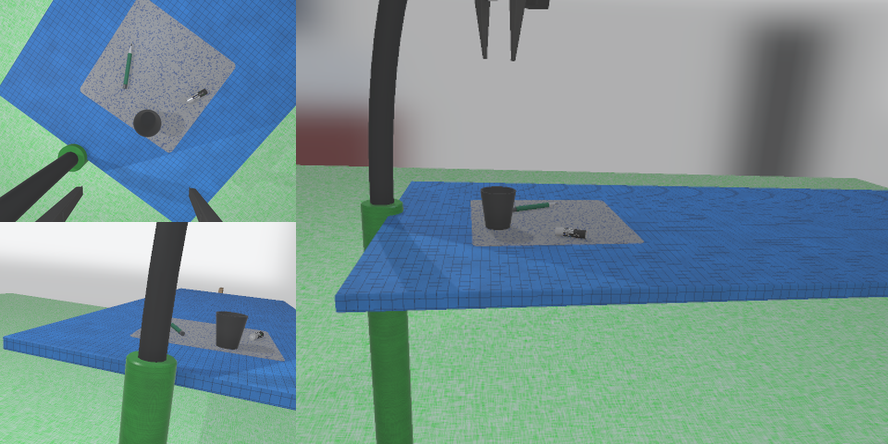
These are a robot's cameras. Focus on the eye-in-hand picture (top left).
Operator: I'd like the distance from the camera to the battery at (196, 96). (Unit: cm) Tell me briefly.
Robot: 42.3 cm.
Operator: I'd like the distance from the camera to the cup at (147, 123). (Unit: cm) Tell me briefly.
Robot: 45.0 cm.
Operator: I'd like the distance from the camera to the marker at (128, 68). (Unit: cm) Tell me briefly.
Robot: 42.6 cm.
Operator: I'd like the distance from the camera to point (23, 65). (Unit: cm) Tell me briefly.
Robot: 44.7 cm.
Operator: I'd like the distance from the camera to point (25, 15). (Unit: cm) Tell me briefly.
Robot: 113.2 cm.
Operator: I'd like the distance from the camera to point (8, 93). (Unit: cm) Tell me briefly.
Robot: 45.8 cm.
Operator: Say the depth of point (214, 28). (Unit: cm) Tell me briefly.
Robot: Maybe 41.9 cm.
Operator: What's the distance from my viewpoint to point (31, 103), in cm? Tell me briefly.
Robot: About 46.0 cm from the camera.
